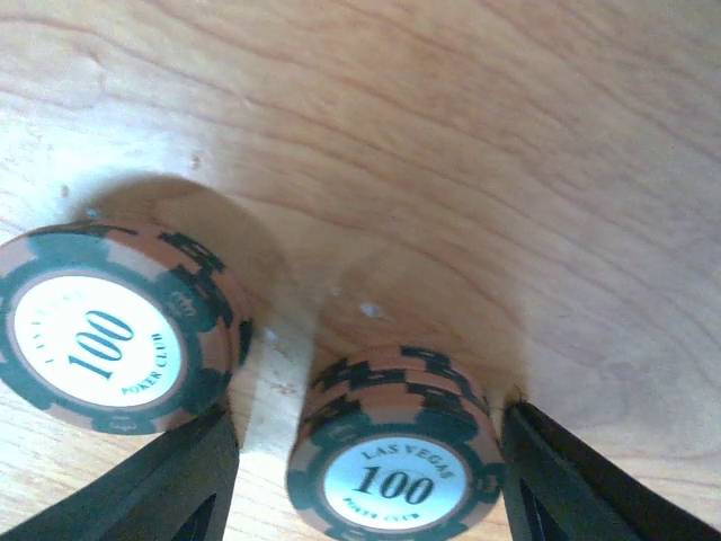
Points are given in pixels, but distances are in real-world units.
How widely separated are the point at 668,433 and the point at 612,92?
0.077 m

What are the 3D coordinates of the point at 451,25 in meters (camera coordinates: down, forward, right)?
(-0.034, 0.061, 0.012)

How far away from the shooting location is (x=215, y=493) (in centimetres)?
8.4

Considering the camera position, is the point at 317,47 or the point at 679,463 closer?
the point at 317,47

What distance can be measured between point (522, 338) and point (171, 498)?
6.6cm

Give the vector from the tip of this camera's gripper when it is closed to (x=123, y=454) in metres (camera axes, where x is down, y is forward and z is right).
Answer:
(0.009, 0.006, -0.056)

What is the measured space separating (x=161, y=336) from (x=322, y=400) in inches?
1.18

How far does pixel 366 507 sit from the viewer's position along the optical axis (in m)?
0.083

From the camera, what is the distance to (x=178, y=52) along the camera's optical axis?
63 millimetres

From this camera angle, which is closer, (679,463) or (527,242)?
(527,242)

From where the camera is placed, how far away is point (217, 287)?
0.237ft

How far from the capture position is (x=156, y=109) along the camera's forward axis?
0.066 metres

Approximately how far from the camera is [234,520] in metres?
0.112

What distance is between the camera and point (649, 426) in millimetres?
96

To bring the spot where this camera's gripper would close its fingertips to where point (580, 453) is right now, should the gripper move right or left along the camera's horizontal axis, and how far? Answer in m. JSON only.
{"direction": "right", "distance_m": 0.033}

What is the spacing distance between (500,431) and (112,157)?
0.297ft

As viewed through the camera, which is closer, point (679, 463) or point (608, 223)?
point (608, 223)

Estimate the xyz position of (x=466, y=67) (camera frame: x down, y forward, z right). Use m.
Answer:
(-0.029, 0.063, 0.015)

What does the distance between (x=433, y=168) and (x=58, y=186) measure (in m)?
0.061

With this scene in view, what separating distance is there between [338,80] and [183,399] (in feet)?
0.189

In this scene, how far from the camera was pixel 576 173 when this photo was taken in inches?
2.76

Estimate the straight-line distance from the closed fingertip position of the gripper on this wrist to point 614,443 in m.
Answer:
0.056

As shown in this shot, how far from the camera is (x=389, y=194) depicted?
0.072m

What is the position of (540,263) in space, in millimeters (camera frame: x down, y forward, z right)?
(-1, 78, 32)
